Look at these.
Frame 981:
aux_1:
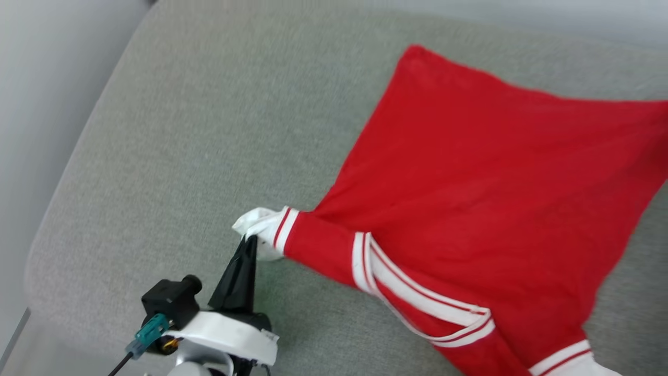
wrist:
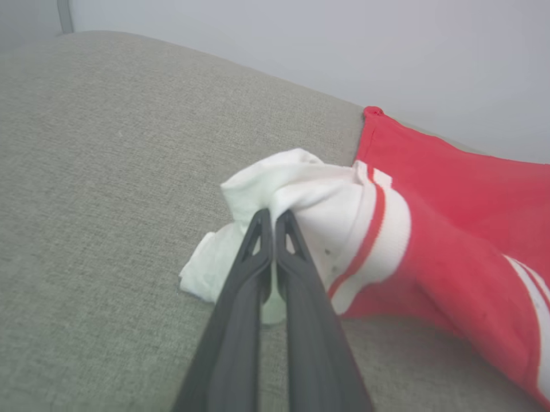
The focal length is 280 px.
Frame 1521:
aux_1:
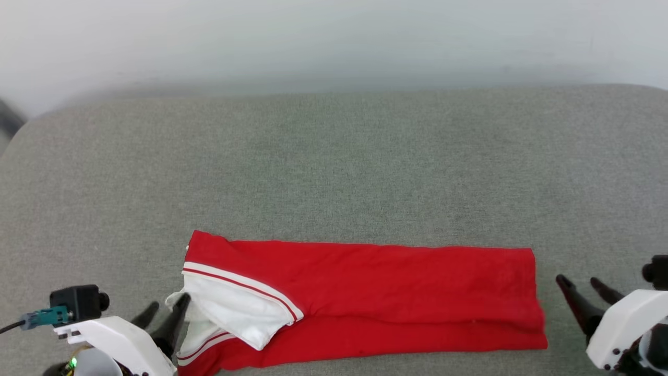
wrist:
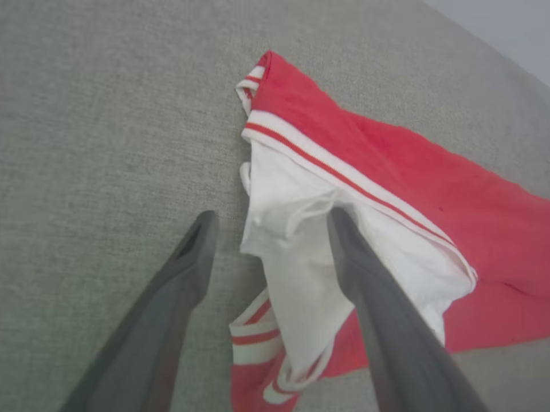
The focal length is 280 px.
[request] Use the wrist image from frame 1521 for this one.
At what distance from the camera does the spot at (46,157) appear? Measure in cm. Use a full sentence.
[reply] In camera coordinates, the spot at (46,157) has a depth of 13.1 centimeters.
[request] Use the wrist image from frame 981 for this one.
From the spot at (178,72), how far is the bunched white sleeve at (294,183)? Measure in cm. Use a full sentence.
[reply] The distance of the spot at (178,72) from the bunched white sleeve at (294,183) is about 29.0 centimeters.
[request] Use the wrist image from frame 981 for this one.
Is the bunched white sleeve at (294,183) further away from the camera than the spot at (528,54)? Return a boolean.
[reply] false
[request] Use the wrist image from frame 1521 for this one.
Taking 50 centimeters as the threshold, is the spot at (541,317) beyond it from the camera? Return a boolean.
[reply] false
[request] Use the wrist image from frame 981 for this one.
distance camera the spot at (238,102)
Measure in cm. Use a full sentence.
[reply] The spot at (238,102) sits 30.3 centimeters from the camera.
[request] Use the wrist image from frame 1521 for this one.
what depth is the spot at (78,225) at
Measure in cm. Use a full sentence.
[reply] The z-distance from the camera to the spot at (78,225) is 12.9 centimeters.
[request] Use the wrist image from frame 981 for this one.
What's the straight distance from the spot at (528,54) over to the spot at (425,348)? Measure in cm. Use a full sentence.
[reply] The 3D distance between the spot at (528,54) and the spot at (425,348) comes to 57.8 centimeters.
